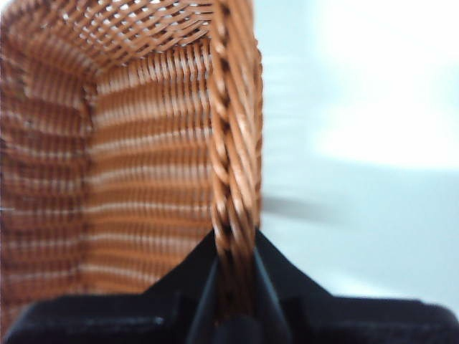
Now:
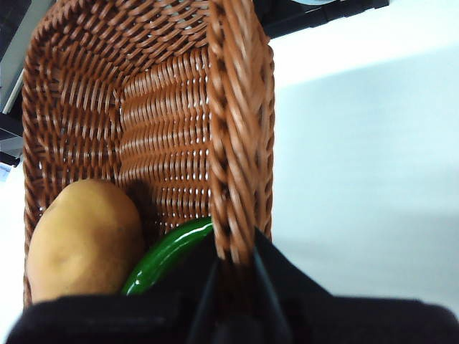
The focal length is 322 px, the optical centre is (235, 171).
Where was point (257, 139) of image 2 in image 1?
moved
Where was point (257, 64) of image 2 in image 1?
moved
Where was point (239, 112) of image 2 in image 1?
moved
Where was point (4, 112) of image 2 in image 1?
out of view
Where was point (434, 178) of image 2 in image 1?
[362, 26]
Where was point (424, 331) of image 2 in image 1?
on the gripper
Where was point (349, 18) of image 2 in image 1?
out of view
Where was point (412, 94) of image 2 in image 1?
out of view
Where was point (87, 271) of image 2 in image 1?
out of view
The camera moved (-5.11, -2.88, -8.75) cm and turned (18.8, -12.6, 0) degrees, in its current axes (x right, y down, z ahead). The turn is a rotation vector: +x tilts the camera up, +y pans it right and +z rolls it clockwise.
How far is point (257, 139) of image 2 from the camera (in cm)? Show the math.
In image 1: it moved, so can't triangulate
Depth by eye ≈ 11.1 cm
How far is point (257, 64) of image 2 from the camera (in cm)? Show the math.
In image 1: it moved, so can't triangulate
Depth by eye ≈ 12.1 cm
